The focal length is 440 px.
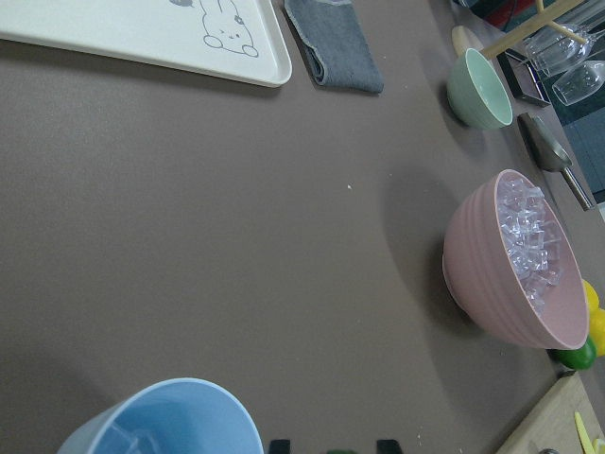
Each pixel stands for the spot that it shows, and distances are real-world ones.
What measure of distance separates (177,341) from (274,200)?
144 mm

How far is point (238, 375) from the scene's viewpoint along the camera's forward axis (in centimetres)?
28.8

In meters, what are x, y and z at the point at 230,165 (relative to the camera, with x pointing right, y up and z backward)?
(-0.057, 0.051, -0.347)

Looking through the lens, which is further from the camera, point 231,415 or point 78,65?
point 78,65

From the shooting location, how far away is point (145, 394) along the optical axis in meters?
0.173

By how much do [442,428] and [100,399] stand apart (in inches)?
12.20

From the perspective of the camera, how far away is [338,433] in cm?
32.6

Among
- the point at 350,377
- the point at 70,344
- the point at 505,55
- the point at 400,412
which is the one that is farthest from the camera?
the point at 505,55

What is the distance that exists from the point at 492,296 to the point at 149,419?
32.6cm

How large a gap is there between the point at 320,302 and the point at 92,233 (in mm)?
182

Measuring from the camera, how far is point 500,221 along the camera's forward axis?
50.1cm

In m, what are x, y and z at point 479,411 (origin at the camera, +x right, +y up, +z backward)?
(0.184, -0.190, -0.457)

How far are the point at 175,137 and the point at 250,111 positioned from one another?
0.087 metres

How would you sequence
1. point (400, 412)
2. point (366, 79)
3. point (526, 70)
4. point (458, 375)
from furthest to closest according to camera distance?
point (526, 70)
point (366, 79)
point (458, 375)
point (400, 412)

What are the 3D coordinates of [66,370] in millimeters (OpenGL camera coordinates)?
(-121, -72, -224)

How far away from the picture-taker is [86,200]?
26.2 cm

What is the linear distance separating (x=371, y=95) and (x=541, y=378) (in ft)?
1.411

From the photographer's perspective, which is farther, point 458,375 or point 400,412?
point 458,375

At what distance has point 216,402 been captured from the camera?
0.633 feet

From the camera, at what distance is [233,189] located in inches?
13.38

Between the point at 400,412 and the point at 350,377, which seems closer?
the point at 350,377

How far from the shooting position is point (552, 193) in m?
0.908

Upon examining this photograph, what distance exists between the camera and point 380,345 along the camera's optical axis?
1.280 feet
